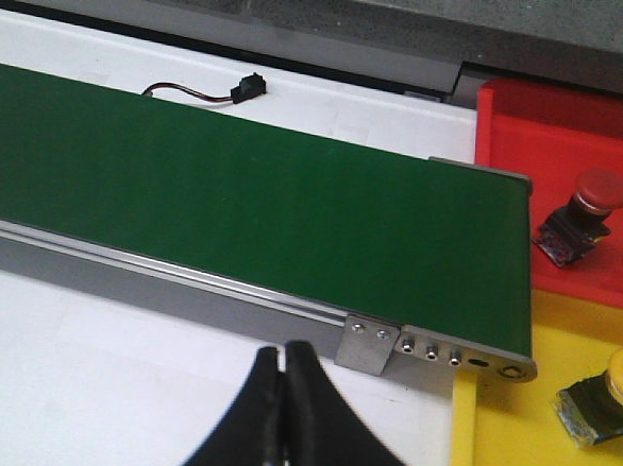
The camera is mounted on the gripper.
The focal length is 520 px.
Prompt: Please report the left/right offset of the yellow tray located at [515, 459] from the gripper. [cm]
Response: 14.8cm right, roughly.

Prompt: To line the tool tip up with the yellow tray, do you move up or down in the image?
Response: Head down to aim at the yellow tray.

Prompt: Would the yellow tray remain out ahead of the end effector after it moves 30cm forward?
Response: no

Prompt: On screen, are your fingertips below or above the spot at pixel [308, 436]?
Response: The fingertips appear above the spot at pixel [308, 436] in the photo.

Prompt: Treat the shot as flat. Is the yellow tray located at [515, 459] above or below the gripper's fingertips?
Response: The yellow tray located at [515, 459] appears below the gripper's fingertips in the shot.

